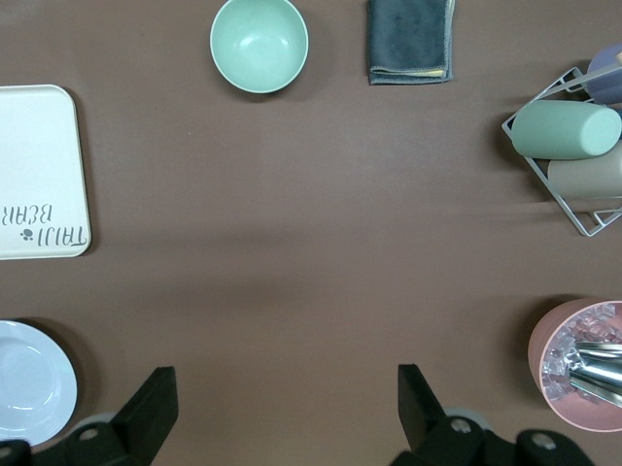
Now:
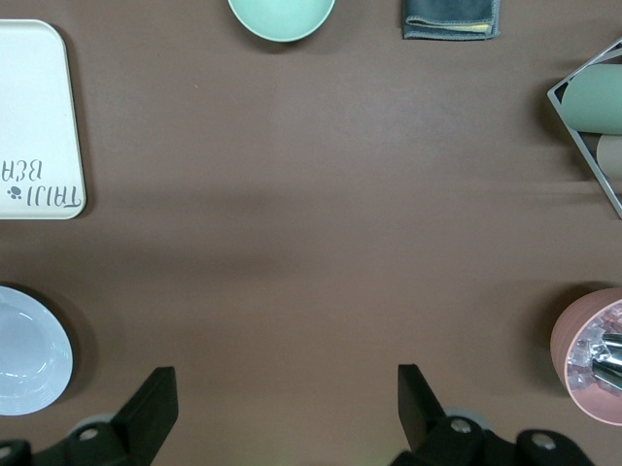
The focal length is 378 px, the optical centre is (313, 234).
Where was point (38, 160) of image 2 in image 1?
[48, 205]
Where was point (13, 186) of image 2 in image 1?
[25, 229]
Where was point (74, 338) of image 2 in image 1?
[79, 369]
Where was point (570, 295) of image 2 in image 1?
[543, 308]
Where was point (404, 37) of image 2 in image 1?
[371, 83]
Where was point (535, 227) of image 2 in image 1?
[503, 246]
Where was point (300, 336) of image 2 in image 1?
[292, 358]
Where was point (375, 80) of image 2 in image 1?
[347, 121]
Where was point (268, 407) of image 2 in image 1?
[264, 430]
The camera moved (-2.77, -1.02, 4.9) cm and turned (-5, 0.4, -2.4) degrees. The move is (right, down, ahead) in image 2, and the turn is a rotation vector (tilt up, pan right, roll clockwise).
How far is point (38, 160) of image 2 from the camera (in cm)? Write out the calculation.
In image 1: (48, 205)
Lens distortion: small
With the camera's turn undone = (48, 205) rotated by (5, -0.4, 2.4) degrees = (43, 160)
Parallax in x = 43 − 38 = 5 px, too small to triangulate
Estimated depth ≈ 54.0 cm
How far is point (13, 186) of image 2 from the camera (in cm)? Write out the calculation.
In image 1: (25, 229)
Lens distortion: small
With the camera's turn undone = (25, 229) rotated by (5, -0.4, 2.4) degrees = (20, 183)
Parallax in x = 20 − 13 = 7 px, too small to triangulate
Estimated depth ≈ 54.8 cm
